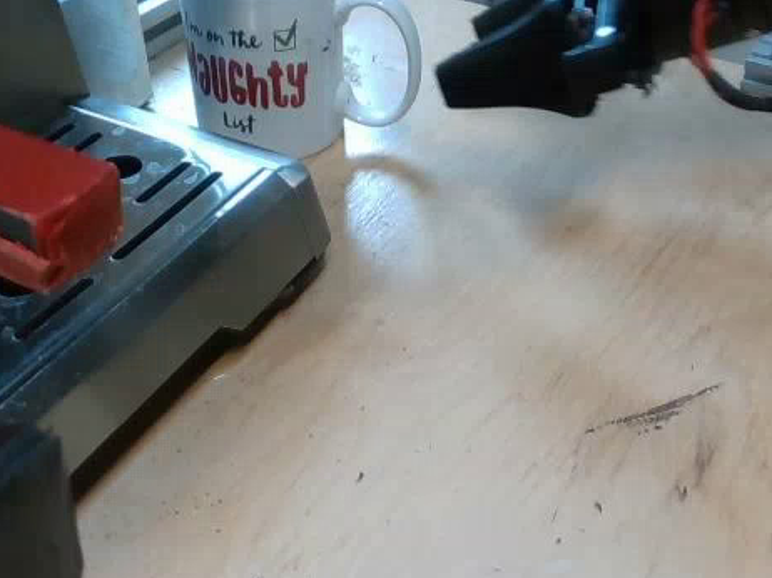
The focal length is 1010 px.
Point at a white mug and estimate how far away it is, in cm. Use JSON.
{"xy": [263, 4], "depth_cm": 46.9}
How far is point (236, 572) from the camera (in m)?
0.34
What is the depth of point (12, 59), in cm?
43.0
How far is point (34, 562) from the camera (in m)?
0.11
